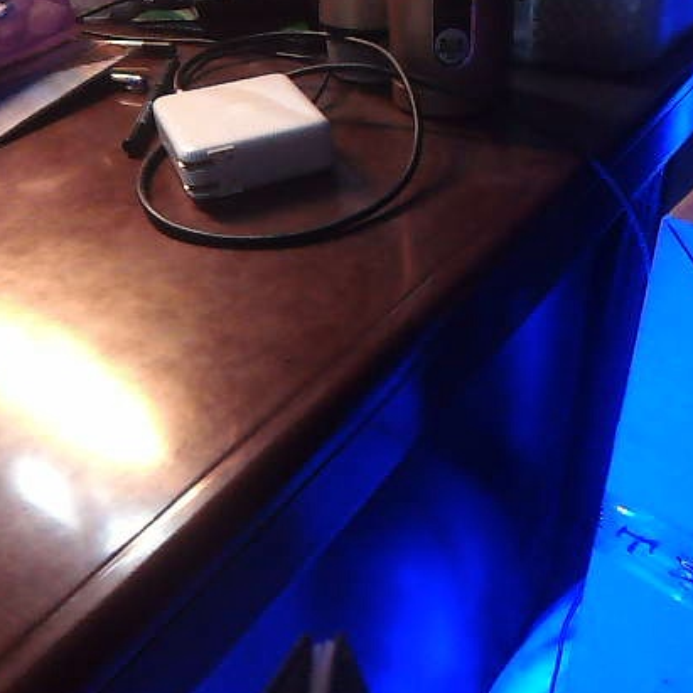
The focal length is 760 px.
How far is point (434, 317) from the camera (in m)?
0.313
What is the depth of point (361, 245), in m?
0.353
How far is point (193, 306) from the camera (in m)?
0.321
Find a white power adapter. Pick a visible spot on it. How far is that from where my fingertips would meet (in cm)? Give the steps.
Where the fingertips would meet: pixel (322, 650), depth ≈ 9.6 cm
White power adapter: pixel (247, 134), depth ≈ 38.8 cm
Ahead = object depth - fingertip depth = 38.8 - 9.6 = 29.2 cm
Right of the fingertips ≈ -6.5 cm
Down from the fingertips ≈ -14.7 cm
Total distance = √(ahead² + right² + down²) = √(29.2² + (-6.5)² + (-14.7)²) = 33.3 cm
